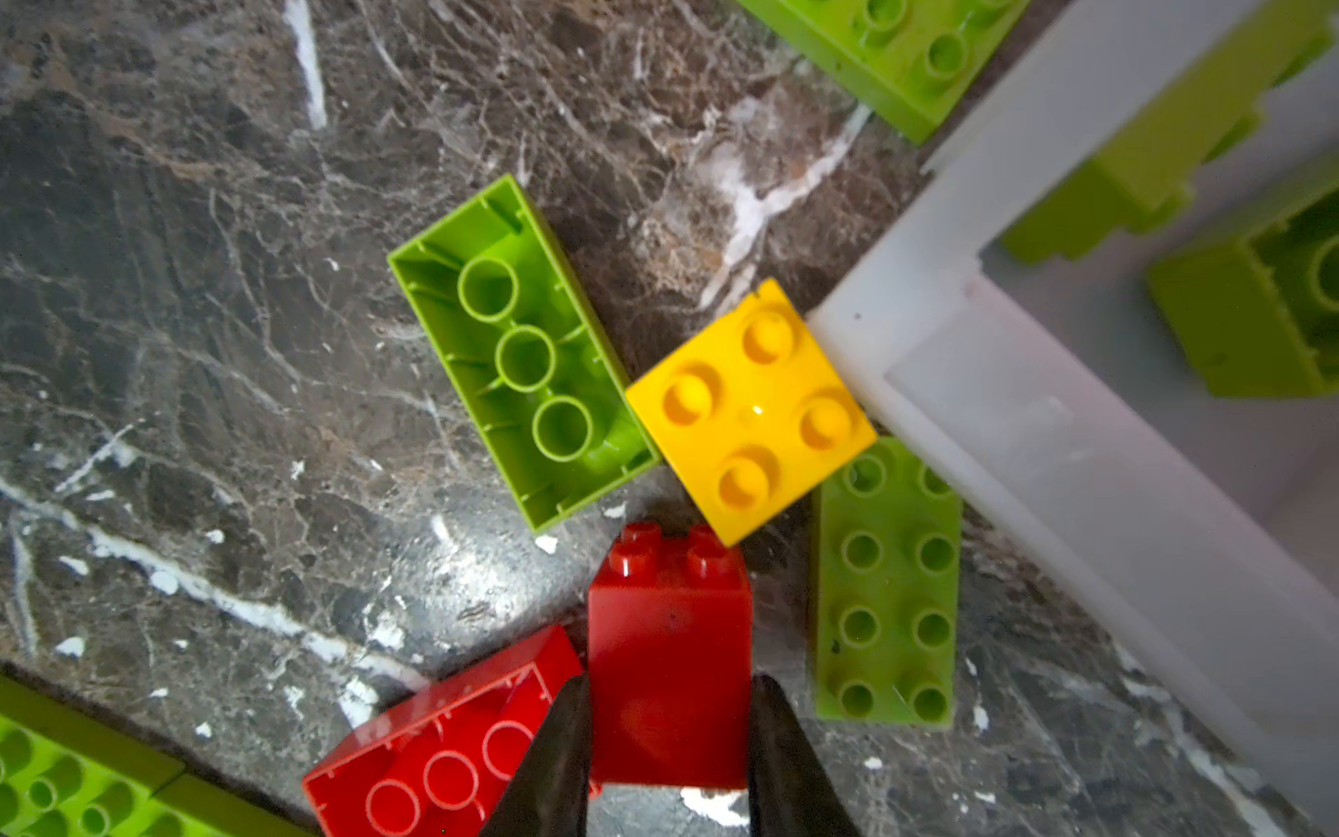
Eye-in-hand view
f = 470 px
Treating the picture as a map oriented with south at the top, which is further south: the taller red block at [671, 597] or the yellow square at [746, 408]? the yellow square
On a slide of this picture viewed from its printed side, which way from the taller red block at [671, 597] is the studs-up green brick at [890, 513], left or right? right
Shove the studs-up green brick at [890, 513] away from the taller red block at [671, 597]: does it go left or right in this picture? right
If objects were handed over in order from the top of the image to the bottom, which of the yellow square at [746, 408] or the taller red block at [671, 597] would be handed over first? the yellow square
